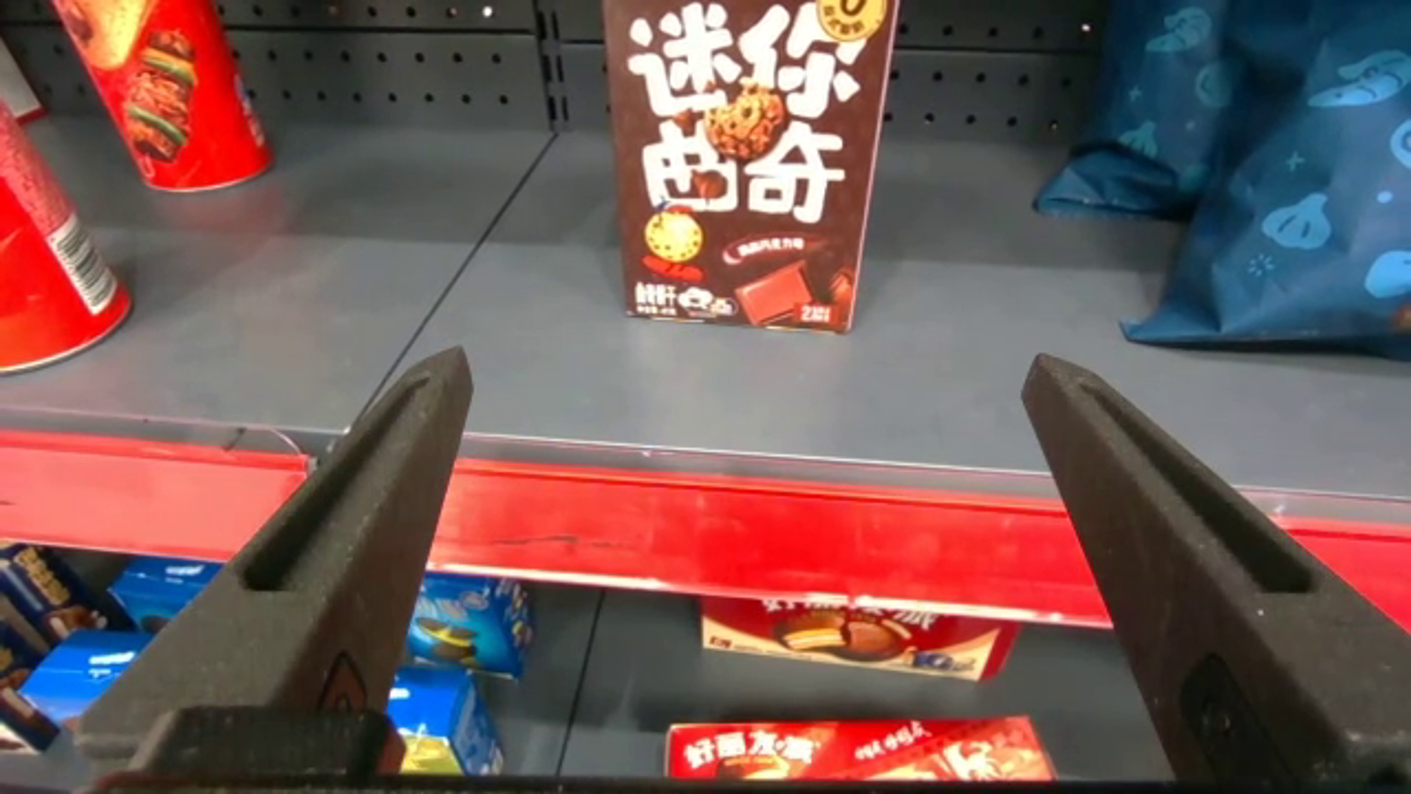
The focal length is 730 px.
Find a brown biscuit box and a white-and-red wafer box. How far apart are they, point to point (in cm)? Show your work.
Brown biscuit box: at (746, 78), depth ≈ 23.6 cm
White-and-red wafer box: at (986, 748), depth ≈ 48.3 cm
Difference across the image ≈ 38.3 cm
Depth difference = 48.3 - 23.6 = 24.7 cm
Straight-line distance = √(difference across the image² + depth difference²) = √(38.3² + 24.7²) = 45.6 cm
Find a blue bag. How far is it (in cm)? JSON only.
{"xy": [1134, 175], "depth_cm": 37.0}
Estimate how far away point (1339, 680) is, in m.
0.07
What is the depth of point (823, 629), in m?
0.63
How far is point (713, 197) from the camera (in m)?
0.27
